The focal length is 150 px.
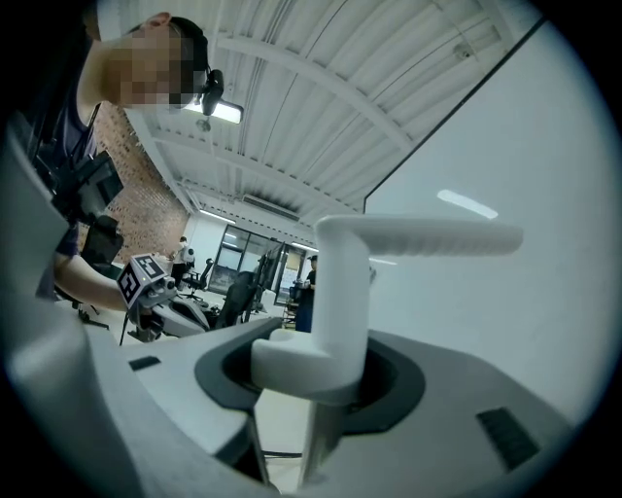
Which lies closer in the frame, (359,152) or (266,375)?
(266,375)

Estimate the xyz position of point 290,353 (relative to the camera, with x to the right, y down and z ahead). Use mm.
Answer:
(-9, 53, 63)

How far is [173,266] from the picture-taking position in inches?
119.52

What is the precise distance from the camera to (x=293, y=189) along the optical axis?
2.500m

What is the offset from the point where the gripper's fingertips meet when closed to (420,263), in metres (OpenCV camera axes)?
(0.296, -0.009, 0.221)

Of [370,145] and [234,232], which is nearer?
[370,145]

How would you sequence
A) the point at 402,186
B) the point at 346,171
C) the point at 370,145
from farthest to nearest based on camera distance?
the point at 346,171 > the point at 370,145 > the point at 402,186

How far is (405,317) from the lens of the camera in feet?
1.059

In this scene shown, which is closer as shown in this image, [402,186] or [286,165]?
[402,186]

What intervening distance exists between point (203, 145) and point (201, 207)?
102.92 inches

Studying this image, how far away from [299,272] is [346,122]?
11.954ft

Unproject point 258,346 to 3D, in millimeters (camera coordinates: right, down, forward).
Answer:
(-27, 52, 65)

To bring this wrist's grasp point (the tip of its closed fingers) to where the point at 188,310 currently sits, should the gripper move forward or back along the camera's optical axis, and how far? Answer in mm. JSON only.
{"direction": "forward", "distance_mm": 115}

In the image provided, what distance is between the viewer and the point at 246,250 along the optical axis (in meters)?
4.398

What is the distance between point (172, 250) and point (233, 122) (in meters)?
4.074

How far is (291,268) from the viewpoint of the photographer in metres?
4.088

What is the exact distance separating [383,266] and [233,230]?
4583 mm

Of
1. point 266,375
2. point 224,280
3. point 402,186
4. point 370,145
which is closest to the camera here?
point 266,375

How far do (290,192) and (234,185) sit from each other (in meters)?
1.312

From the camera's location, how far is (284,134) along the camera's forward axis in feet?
5.357

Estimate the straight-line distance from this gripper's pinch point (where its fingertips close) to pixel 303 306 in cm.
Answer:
263.9

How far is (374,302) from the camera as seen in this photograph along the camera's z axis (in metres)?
0.474

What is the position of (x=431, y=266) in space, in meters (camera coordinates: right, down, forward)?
(0.293, 0.048, 0.293)

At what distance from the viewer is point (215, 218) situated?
13.114 feet

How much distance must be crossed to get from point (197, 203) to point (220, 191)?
117.9 cm

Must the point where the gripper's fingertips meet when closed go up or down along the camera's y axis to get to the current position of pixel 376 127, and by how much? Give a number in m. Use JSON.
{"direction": "up", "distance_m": 1.365}

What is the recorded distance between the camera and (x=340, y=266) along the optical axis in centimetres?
6.7
